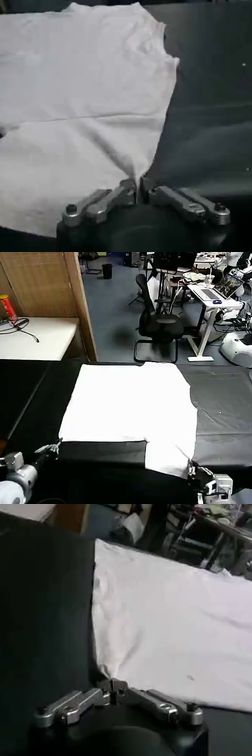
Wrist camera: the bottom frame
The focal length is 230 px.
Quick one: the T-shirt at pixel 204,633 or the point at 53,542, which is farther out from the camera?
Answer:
point at 53,542
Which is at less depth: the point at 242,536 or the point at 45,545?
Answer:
point at 45,545
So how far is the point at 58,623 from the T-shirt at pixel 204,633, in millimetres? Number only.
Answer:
230
